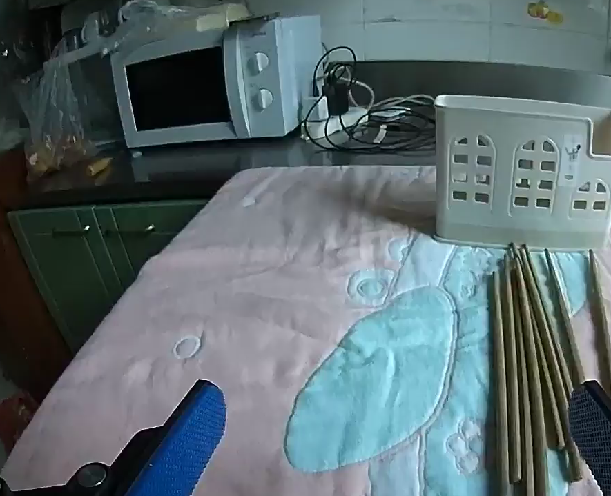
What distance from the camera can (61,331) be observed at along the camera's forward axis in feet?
3.813

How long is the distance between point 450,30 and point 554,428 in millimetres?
1035

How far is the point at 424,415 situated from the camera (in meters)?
0.252

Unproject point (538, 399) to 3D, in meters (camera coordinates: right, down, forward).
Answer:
(0.148, 0.100, 0.234)

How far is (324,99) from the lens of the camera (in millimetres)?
844

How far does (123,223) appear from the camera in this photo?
853 millimetres

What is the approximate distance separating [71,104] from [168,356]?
0.961 metres

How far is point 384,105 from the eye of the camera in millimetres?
983

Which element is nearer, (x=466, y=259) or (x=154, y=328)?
(x=154, y=328)

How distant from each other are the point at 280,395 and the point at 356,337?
0.252 ft

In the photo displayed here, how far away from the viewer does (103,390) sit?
0.305 metres

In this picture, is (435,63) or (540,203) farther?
(435,63)

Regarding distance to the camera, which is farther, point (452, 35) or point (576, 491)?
point (452, 35)

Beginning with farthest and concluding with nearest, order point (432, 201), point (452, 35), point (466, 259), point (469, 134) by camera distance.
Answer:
point (452, 35) → point (432, 201) → point (466, 259) → point (469, 134)

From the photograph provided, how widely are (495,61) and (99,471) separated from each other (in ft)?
3.838

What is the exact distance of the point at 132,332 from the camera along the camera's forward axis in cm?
36.7

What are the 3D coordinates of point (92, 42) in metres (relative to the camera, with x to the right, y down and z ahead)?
(-0.638, -0.574, 1.006)

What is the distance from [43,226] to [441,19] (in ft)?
3.731

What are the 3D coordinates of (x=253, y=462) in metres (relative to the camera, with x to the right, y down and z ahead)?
(-0.038, 0.131, 0.240)

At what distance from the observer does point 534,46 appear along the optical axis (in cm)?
90.8

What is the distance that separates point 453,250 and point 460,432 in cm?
21.4

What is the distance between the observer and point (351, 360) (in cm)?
30.3

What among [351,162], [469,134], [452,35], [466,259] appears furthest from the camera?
[452,35]
